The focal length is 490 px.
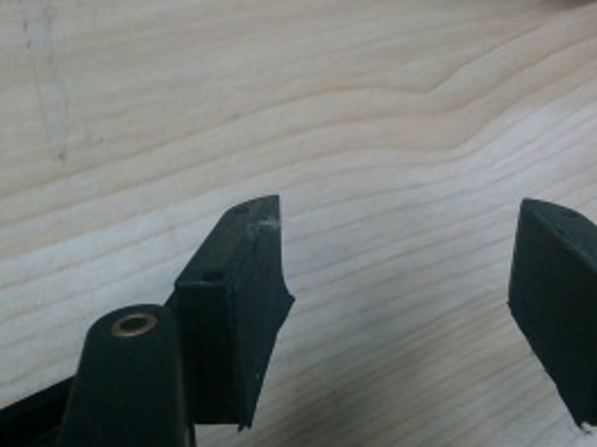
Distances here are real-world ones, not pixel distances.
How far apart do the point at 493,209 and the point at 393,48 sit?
0.073 metres

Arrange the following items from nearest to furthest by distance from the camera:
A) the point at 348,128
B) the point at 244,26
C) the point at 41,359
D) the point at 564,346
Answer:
the point at 564,346 < the point at 41,359 < the point at 348,128 < the point at 244,26

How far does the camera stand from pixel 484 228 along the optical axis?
0.143m

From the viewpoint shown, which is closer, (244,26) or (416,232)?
(416,232)

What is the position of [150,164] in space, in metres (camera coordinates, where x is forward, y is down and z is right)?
(0.162, -0.019, -0.046)

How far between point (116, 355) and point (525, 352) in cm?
10.3

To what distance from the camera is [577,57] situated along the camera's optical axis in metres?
0.172

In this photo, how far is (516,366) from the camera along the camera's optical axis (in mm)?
124

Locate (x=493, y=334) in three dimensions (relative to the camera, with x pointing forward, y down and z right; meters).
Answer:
(0.128, 0.030, 0.053)

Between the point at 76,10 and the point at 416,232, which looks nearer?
the point at 416,232

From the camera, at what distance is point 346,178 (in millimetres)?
156

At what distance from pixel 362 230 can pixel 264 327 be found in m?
0.063

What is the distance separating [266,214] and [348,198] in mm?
57

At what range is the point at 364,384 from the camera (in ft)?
0.412

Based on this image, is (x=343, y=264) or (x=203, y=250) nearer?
(x=203, y=250)

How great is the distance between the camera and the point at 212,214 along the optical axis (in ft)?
0.502

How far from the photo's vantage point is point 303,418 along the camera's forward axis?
12.3 cm

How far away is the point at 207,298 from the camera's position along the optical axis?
0.076 meters

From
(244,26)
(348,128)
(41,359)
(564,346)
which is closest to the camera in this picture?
(564,346)

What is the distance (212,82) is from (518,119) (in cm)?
10.6

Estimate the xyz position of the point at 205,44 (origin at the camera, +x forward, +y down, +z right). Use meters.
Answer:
(0.182, -0.065, -0.033)

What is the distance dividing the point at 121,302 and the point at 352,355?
66 millimetres

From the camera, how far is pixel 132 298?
143 millimetres
